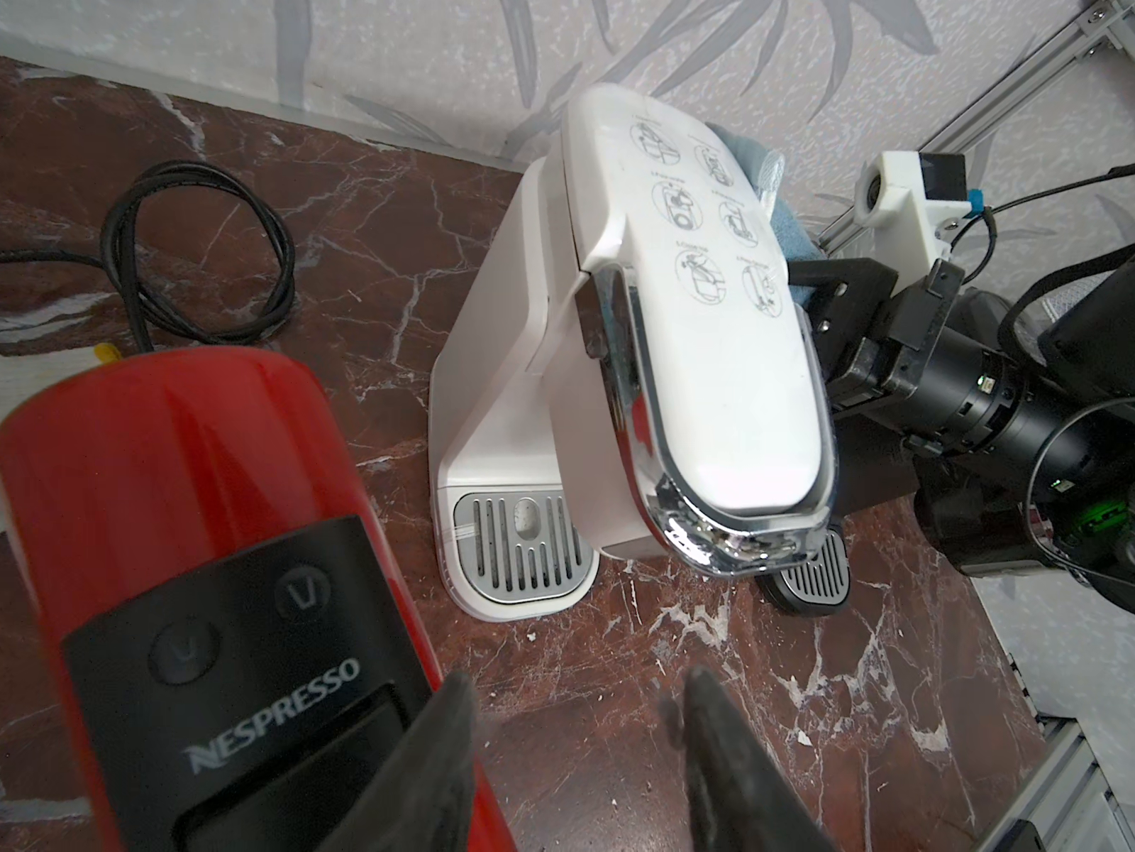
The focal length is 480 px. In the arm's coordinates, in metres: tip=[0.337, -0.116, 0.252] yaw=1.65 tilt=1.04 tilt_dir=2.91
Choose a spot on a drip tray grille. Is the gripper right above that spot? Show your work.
Drip tray grille: pixel (523, 548)
Going straight down, the gripper lands at: (390, 698)
Gap right in the picture ≈ 0.069 m
Gap up in the picture ≈ 0.086 m
Picture right, in the arm's axes = (cos(yaw), sin(yaw)) = (cos(1.65), sin(1.65)) = (-0.079, 0.997)
Picture up, in the arm's axes = (-sin(yaw), cos(yaw)) = (-0.997, -0.079)
Move = gap right × picture right + gap up × picture up = 0.069 × (-0.079, 0.997) + 0.086 × (-0.997, -0.079) = (-0.091, 0.062) m
Target = tip + move = (0.337, -0.116) + (-0.091, 0.062) = (0.246, -0.054) m
Distance to move = √((-0.091)² + 0.062²) = 0.110 m
Lined up (within 0.02 m)? 0.110 ≥ 0.02, so no
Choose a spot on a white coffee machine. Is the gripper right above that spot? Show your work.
White coffee machine: pixel (628, 433)
Going straight down, the gripper lands at: (390, 698)
Gap right in the picture ≈ 0.031 m
Gap up in the picture ≈ 0.073 m
Picture right, in the arm's axes = (cos(yaw), sin(yaw)) = (cos(1.65), sin(1.65)) = (-0.079, 0.997)
Picture up, in the arm's axes = (-sin(yaw), cos(yaw)) = (-0.997, -0.079)
Move = gap right × picture right + gap up × picture up = 0.031 × (-0.079, 0.997) + 0.073 × (-0.997, -0.079) = (-0.075, 0.025) m
Target = tip + move = (0.337, -0.116) + (-0.075, 0.025) = (0.262, -0.091) m
Distance to move = √((-0.075)² + 0.025²) = 0.079 m
Lined up (within 0.02 m)? 0.079 ≥ 0.02, so no
